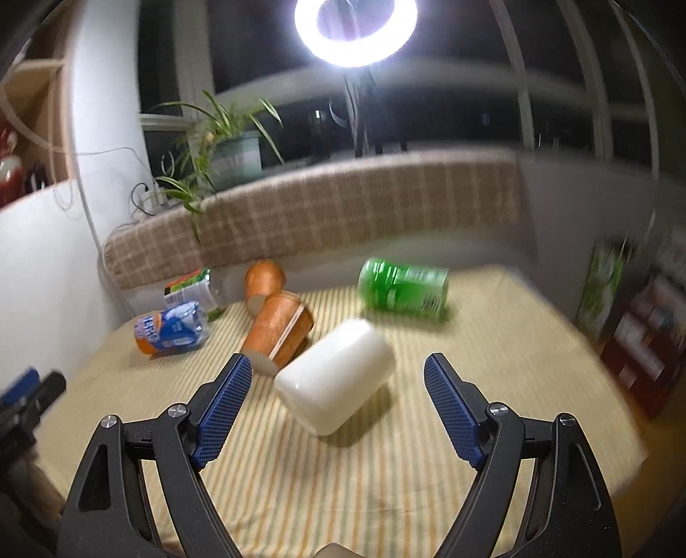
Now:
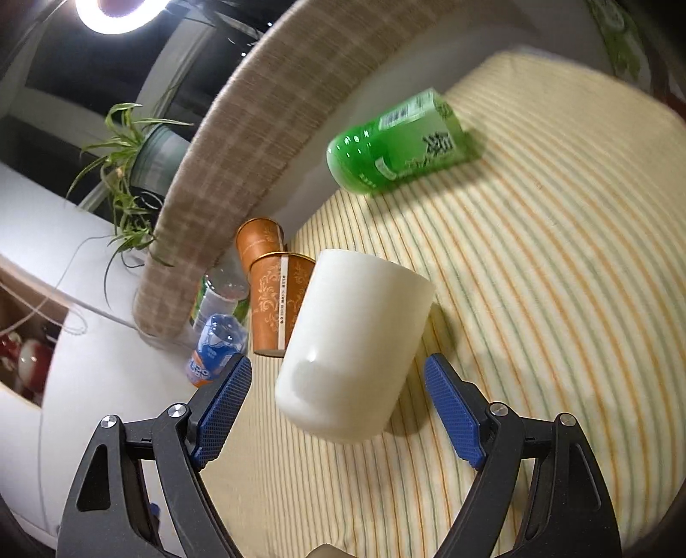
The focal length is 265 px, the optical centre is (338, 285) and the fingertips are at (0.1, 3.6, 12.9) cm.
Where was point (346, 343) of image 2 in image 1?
[351, 367]
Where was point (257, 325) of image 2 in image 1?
[259, 333]
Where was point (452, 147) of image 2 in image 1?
[436, 310]
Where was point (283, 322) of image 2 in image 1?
[280, 343]
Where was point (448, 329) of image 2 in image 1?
[387, 398]
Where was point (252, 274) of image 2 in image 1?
[270, 301]
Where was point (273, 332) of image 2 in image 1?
[271, 344]
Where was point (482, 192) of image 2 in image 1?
[438, 340]
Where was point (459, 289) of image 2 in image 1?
[402, 381]
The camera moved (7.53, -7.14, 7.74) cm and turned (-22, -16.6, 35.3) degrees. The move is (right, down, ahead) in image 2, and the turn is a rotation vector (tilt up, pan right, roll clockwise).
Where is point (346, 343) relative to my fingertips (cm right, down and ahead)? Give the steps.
In image 1: (351, 367)
Lens distortion: small
Corrected for the turn = (351, 367) rotated by (22, 16.6, -35.3) degrees = (442, 223)
Parallax in y = 223 - 343 = -120 px
Pixels from centre = 223 - 285 = -62 px
Depth = (focal length * move down - pixels from centre * move ahead) / parallax = (265 * (-7.14) - (-62) * 7.74) / (-120) = (-1892.1 - (-479.88)) / (-120) = -1412.22 / (-120) = 11.8 cm
Right of the camera = (x - centre x) * depth / focal length = (346 - 338) * 11.8 / 265 = 0.4 cm
Down from the camera = (y - centre y) * depth / focal length = (343 - 285) * 11.8 / 265 = 2.6 cm
From the fingertips = (right, down, depth) - fingertips = (0.4, 2.6, 11.8) - (0.1, 3.6, 12.9) = (0.3, -1.0, -1.1) cm
Would the fingertips close on that exact spot? maybe
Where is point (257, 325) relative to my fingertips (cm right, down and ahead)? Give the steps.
In image 1: (259, 333)
Lens distortion: small
Corrected for the turn = (259, 333) rotated by (22, 16.6, -35.3) degrees = (345, 248)
Parallax in x = 345 - 257 = 88 px
Pixels from centre = 345 - 338 = 7 px
Depth = (focal length * move right - pixels from centre * move ahead) / parallax = (265 * 7.53 - 7 * 7.74) / 88 = (1995.45 - 54.18) / 88 = 1941.27 / 88 = 22.1 cm
Right of the camera ≈ -7.1 cm
Down from the camera ≈ 3.5 cm
From the fingertips = (right, down, depth) - fingertips = (-7.1, 3.5, 22.1) - (0.1, 3.6, 12.9) = (-7.2, -0.1, 9.2) cm
Would the fingertips close on that exact spot? no
